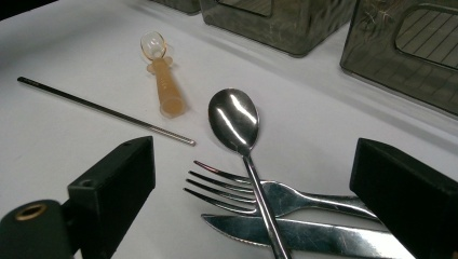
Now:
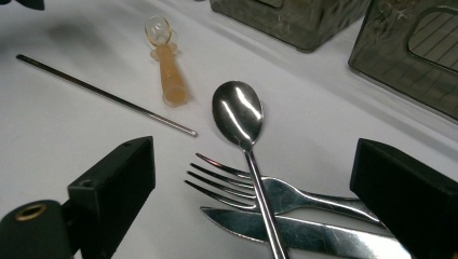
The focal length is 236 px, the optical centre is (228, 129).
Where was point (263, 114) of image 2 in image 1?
[259, 120]
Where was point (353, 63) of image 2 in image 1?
[345, 64]
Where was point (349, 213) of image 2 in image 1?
[350, 211]
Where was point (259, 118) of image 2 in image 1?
[255, 123]
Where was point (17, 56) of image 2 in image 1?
[18, 79]
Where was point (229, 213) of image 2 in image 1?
[230, 218]
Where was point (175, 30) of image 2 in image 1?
[170, 44]
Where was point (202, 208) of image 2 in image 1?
[203, 216]
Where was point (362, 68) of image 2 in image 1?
[354, 69]
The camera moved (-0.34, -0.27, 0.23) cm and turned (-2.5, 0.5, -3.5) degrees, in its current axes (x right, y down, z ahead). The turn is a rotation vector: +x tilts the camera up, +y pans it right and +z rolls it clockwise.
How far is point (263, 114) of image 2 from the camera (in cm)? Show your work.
Same point in image 1: (259, 120)
Lens distortion: small
With the camera's turn undone = (259, 120) rotated by (2.5, -0.5, 3.5) degrees = (258, 112)
Disparity in x = 258 - 263 = -5 px, too small to triangulate
Depth ≈ 17.6 cm
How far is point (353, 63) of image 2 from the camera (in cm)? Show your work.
Same point in image 1: (345, 64)
Lens distortion: small
With the camera's turn undone = (345, 64) rotated by (2.5, -0.5, 3.5) degrees = (348, 60)
Disparity in x = 348 - 353 = -5 px, too small to triangulate
Depth ≈ 19.1 cm
